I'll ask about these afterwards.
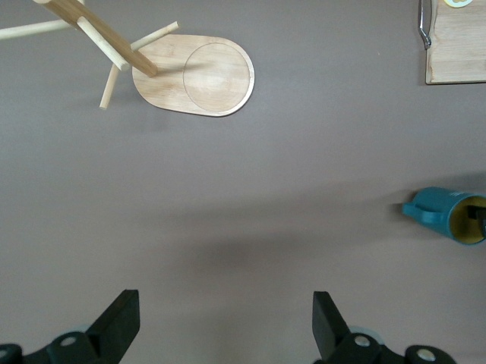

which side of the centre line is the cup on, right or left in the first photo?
right
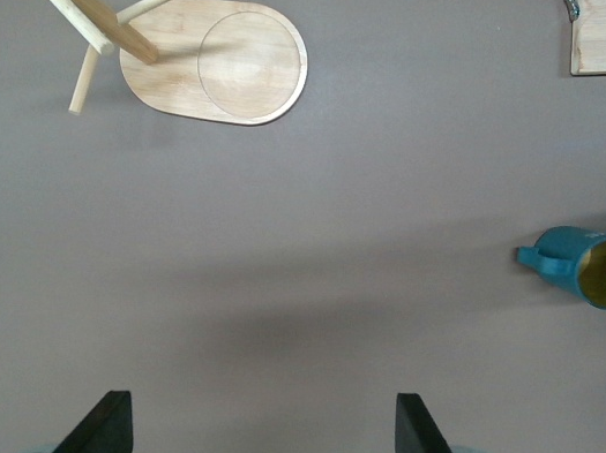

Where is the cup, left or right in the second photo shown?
right
